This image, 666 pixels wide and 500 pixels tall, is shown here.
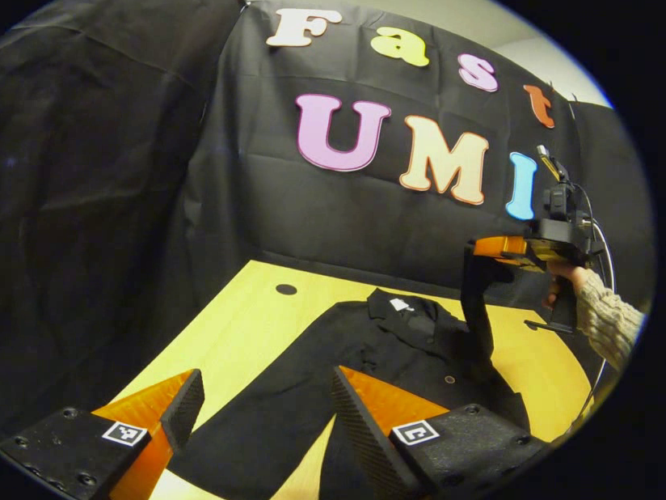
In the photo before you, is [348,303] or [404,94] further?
[404,94]

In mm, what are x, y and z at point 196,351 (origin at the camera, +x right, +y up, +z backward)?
(-188, -169, -301)

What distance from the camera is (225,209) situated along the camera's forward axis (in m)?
0.782

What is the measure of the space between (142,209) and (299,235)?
1.621 feet

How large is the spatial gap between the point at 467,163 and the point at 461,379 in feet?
2.475

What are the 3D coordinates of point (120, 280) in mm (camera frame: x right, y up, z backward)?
(-448, -76, -403)

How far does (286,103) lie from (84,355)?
3.147 feet

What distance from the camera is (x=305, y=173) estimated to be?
0.773 meters

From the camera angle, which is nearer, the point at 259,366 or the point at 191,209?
the point at 259,366

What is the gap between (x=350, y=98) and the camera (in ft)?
2.324

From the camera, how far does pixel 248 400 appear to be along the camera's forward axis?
0.821ft

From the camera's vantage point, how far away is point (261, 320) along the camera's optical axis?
0.423m

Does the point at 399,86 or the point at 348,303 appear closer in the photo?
the point at 348,303

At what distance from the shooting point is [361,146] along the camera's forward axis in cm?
75.3

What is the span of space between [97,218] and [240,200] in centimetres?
50.8

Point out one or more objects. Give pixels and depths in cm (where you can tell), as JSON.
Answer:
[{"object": "knit sleeve", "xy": [605, 322]}, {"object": "black button-front garment", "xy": [399, 346], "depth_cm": 43.0}, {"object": "yellow wooden table", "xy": [238, 338], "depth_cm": 36.0}]

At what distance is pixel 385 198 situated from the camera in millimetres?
798

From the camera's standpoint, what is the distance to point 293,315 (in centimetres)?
46.6
